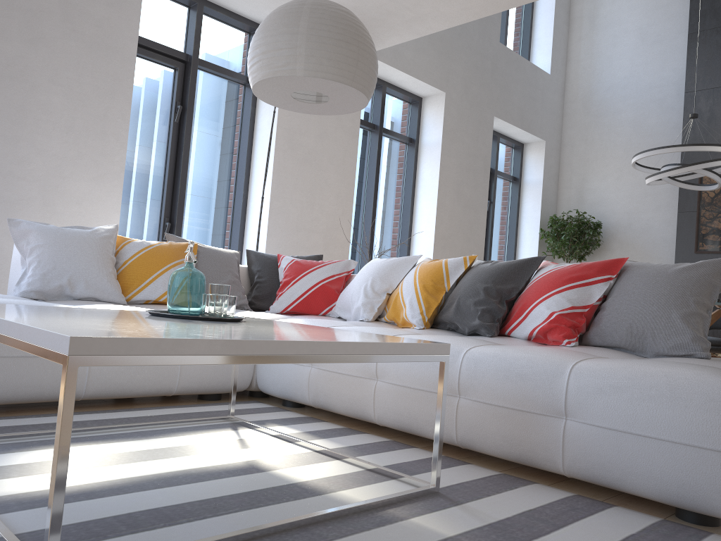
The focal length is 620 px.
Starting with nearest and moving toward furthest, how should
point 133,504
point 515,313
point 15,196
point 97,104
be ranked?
point 133,504 < point 515,313 < point 15,196 < point 97,104

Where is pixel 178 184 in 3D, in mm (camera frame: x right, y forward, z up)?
(-1518, 5209, 720)

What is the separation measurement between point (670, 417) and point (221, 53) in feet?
16.3

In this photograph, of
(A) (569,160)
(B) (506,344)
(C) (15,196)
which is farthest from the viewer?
(A) (569,160)

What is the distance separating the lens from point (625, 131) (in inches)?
331

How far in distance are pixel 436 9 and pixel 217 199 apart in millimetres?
2483

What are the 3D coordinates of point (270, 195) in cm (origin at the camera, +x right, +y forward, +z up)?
(-78, 543, 65)

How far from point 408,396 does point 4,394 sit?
1.52 m

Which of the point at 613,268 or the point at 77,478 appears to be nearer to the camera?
the point at 77,478

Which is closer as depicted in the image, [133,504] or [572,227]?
[133,504]

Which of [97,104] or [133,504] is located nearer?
[133,504]

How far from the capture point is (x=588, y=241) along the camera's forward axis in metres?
8.14

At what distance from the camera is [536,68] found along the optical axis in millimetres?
8529

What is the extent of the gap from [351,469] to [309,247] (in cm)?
388

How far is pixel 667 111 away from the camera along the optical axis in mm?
8043

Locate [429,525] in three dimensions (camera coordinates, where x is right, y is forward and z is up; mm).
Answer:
(171, 1542, -629)

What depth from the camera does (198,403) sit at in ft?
9.72

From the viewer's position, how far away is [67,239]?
10.4 ft

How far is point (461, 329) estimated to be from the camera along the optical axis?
119 inches

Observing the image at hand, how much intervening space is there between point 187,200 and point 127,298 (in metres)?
2.24

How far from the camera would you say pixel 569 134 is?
898 centimetres

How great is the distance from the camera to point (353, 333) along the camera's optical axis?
6.41ft

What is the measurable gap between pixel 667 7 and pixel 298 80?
7457 millimetres
